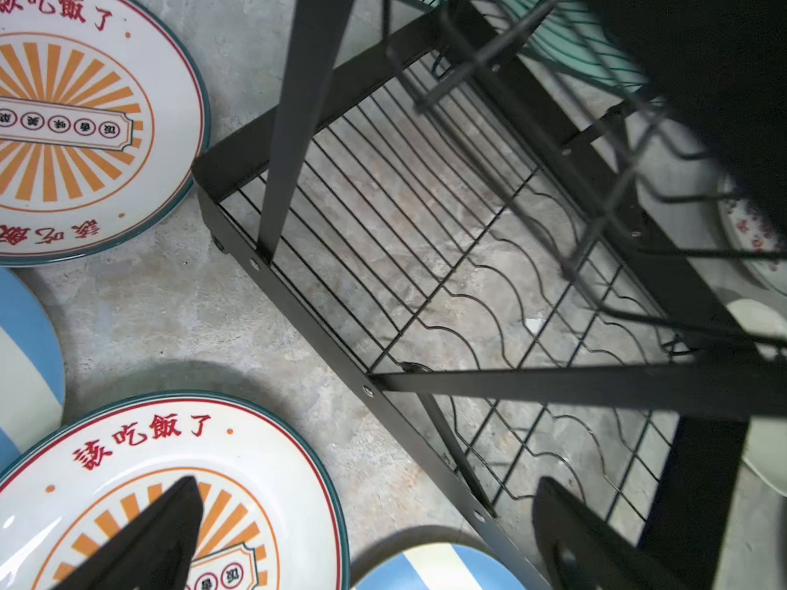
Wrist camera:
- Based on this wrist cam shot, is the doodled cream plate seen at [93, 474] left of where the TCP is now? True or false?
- True
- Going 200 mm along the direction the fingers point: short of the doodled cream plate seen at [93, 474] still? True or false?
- False
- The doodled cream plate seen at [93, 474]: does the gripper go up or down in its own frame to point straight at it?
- Down
